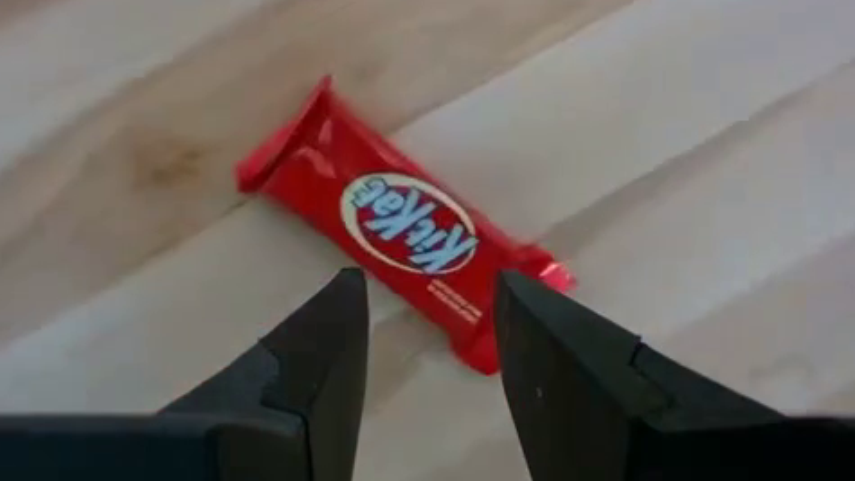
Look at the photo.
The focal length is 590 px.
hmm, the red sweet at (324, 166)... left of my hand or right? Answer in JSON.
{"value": "left"}
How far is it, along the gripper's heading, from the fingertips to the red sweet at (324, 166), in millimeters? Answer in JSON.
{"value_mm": 39}
